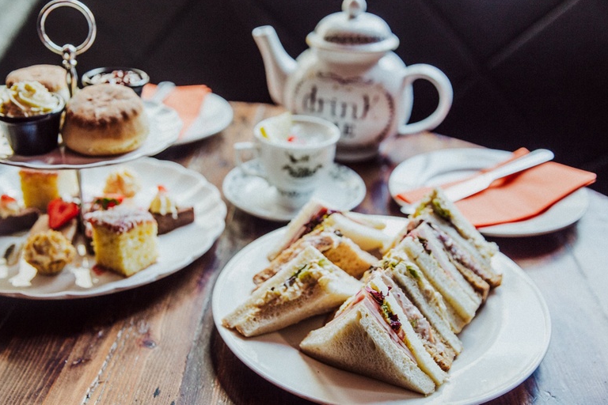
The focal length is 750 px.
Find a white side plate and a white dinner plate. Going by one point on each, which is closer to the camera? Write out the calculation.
White side plate: at (470, 165), depth ≈ 78.2 cm
White dinner plate: at (74, 279), depth ≈ 59.3 cm
Depths: 59.3 < 78.2
Answer: white dinner plate
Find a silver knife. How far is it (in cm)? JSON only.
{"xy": [490, 177], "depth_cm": 72.3}
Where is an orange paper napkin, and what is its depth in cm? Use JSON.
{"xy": [516, 194], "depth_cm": 70.1}
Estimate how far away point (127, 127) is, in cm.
59.1
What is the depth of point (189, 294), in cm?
59.6
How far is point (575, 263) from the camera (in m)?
0.63
